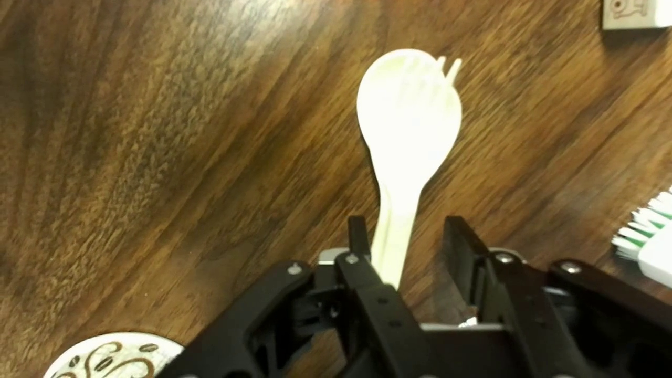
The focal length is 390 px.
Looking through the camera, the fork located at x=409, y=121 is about 6.6 inches away.
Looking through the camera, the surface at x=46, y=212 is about 6.7 inches away.
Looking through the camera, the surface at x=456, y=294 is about 8.3 inches away.
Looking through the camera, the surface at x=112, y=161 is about 6.5 inches away.
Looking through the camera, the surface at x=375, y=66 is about 6.3 inches away.
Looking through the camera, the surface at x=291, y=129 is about 6.7 inches away.
